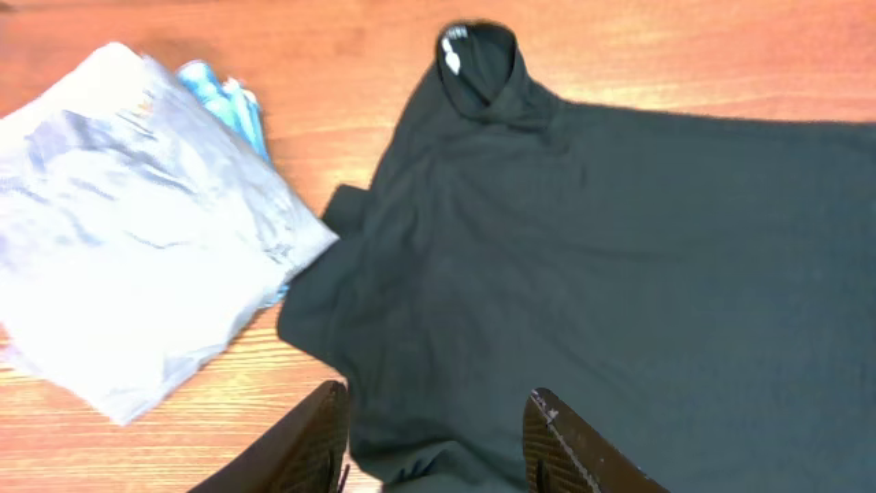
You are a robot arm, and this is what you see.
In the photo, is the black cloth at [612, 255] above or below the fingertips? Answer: above
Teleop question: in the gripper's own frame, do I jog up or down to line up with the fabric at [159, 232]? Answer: down
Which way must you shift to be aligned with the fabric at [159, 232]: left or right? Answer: left
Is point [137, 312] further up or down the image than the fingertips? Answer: up
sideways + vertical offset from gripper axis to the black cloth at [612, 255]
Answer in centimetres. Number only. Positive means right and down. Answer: 18, 14
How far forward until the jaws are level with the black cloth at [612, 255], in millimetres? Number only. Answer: 350
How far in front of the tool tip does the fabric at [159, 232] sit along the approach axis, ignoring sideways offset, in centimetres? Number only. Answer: 28
